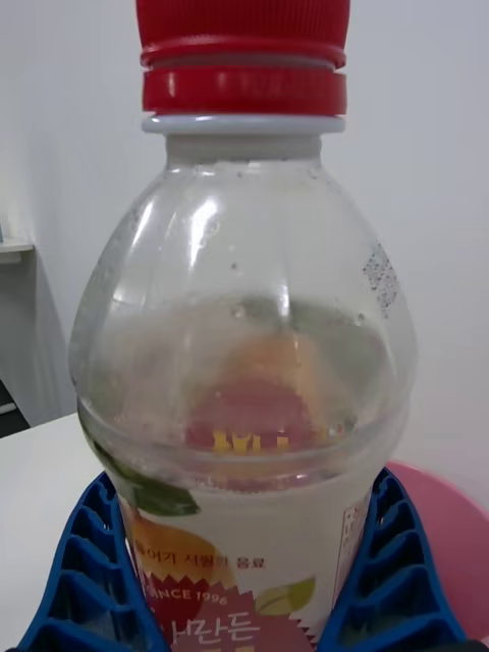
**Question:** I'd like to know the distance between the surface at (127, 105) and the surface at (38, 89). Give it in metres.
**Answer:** 0.436 m

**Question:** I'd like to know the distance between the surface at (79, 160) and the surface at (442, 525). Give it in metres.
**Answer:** 0.939 m

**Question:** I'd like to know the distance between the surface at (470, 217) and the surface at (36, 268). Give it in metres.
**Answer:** 1.327 m

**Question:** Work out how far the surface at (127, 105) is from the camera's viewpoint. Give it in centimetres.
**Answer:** 69.4 cm

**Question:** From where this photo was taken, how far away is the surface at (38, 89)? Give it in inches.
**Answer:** 37.6 in

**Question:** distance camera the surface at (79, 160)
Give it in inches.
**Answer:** 34.9 in

